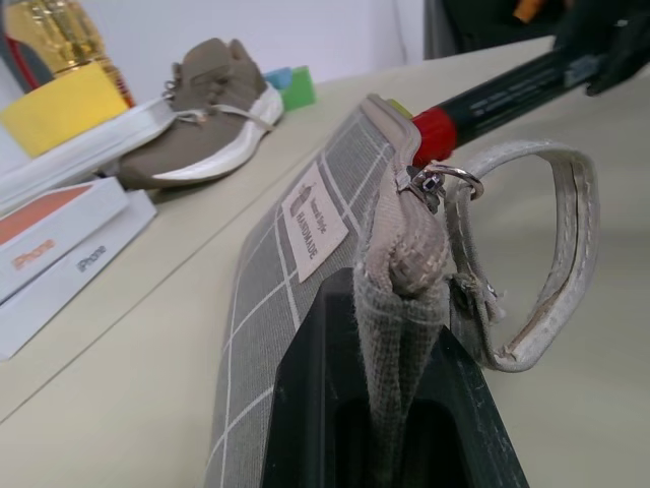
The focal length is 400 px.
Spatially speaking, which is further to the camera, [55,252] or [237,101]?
[237,101]

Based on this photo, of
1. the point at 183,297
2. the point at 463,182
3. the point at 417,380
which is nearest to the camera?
the point at 417,380

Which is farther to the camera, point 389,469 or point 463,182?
point 463,182

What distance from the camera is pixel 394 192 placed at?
3.10 inches

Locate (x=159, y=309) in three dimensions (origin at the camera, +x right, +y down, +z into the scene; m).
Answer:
(-0.097, 0.038, 0.238)

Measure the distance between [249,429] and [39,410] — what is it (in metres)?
0.137

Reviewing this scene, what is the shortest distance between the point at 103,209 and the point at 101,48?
1.098ft

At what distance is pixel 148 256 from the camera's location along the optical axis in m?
0.309

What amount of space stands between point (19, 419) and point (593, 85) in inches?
12.30

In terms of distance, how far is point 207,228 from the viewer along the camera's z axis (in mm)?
321

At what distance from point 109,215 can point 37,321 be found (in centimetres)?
9.6

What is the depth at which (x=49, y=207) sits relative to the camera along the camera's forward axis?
0.305m

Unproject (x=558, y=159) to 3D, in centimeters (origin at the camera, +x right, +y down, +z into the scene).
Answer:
(5.7, -2.1, 9.7)

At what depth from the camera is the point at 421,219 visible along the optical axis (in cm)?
6.8

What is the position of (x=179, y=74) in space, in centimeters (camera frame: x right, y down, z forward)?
(-16.4, -19.5, 45.3)

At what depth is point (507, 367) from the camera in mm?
103

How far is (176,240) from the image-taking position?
32.0 centimetres

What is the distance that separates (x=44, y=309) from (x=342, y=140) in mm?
232

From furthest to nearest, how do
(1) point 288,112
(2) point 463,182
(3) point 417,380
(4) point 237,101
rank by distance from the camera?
(1) point 288,112 > (4) point 237,101 > (2) point 463,182 > (3) point 417,380

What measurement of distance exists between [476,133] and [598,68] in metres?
0.069

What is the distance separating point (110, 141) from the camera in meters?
0.354

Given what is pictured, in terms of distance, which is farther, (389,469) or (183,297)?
(183,297)

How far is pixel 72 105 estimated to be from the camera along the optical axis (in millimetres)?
384
